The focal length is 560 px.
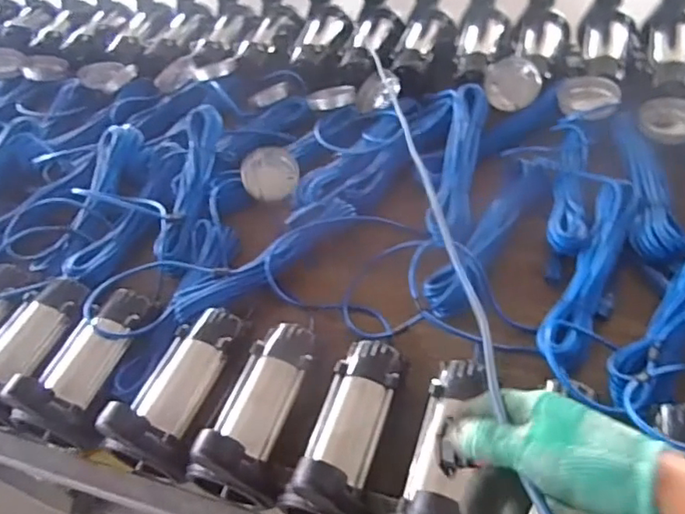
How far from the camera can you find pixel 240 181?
1.05 metres

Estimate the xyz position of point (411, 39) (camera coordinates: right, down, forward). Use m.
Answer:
(0.158, -0.495, 1.268)

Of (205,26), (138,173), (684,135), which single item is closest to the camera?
(684,135)

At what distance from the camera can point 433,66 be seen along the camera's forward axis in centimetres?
119.5

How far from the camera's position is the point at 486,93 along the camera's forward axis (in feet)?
3.52

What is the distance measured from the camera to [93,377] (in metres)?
0.83

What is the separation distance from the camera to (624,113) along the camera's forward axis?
38.74 inches

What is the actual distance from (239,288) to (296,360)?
0.17 metres

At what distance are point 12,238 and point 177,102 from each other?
444 millimetres

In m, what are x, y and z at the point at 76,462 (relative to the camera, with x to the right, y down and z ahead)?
(-0.373, 0.290, 0.817)

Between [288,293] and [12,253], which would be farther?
[12,253]

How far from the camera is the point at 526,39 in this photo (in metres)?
1.18

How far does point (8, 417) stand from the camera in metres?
0.81

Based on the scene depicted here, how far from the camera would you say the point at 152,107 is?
1.28 metres

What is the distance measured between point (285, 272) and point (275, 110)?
0.46 meters

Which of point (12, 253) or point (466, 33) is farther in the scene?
point (466, 33)

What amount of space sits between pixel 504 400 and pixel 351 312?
0.50 metres

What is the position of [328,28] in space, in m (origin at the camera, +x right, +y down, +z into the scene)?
(-0.032, -0.536, 1.321)

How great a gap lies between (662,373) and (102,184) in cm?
100.9

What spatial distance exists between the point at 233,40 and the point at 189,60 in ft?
0.39

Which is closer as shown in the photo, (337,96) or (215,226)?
(215,226)

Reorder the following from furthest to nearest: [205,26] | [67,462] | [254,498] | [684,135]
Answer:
[205,26] > [684,135] > [67,462] > [254,498]

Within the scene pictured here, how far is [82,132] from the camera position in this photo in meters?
1.27
